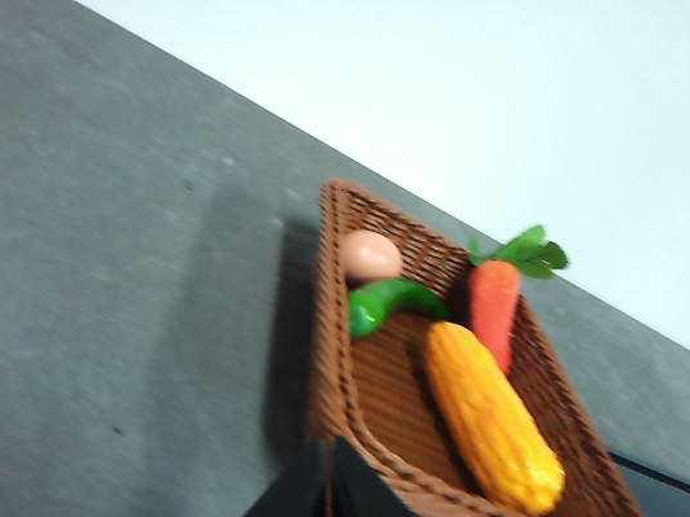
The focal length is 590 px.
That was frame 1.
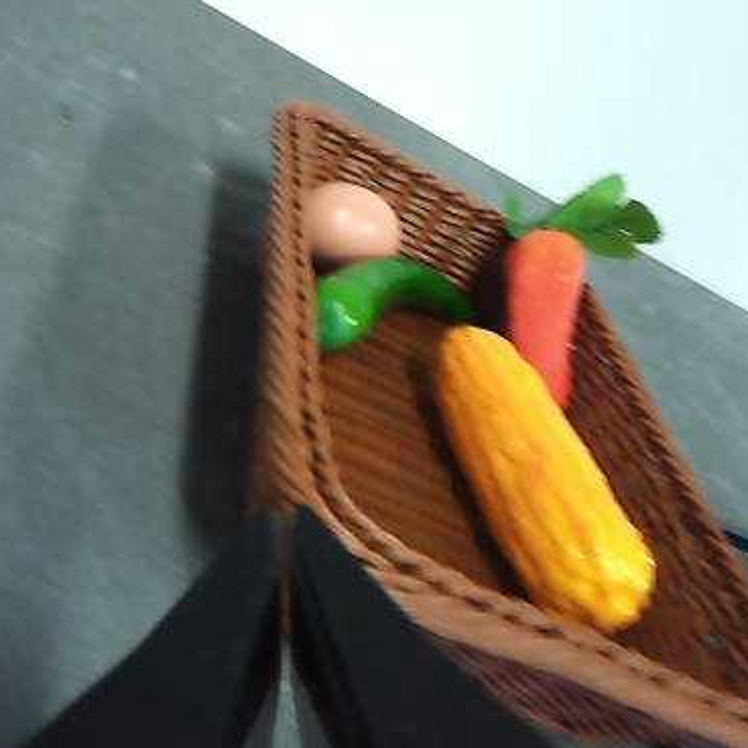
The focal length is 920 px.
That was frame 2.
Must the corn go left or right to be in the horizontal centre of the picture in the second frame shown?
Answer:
left
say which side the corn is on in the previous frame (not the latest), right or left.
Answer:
right
